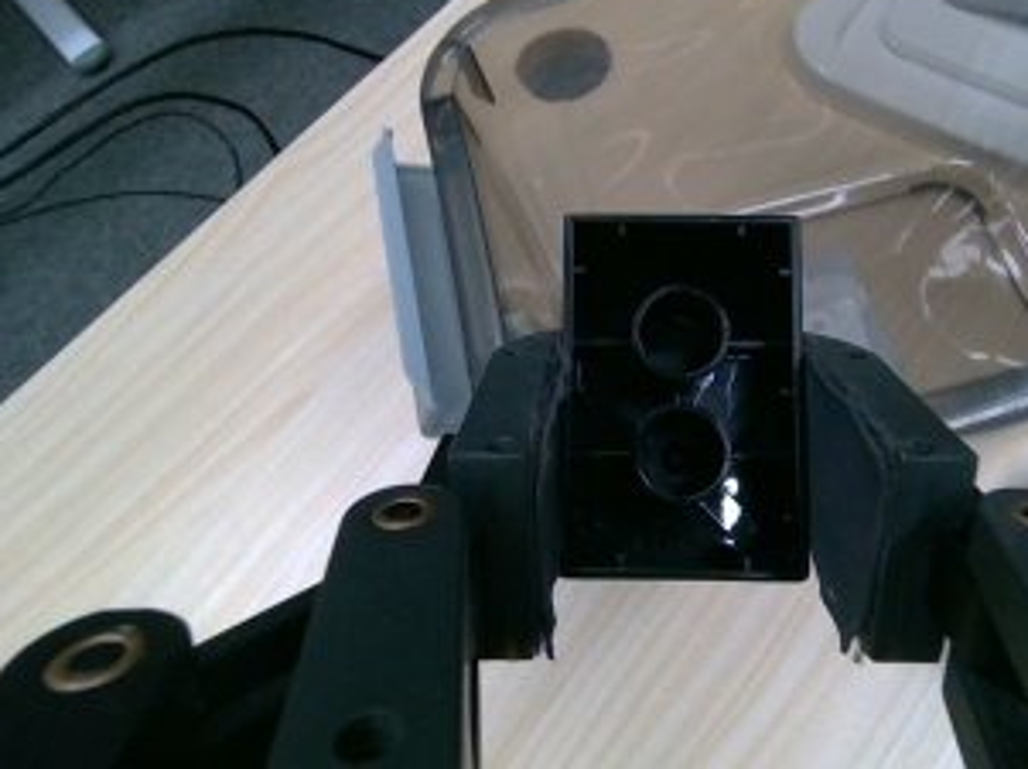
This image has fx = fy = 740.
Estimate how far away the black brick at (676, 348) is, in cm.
9.8
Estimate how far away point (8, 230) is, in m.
1.23
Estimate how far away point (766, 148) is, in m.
0.35
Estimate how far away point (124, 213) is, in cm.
121.4
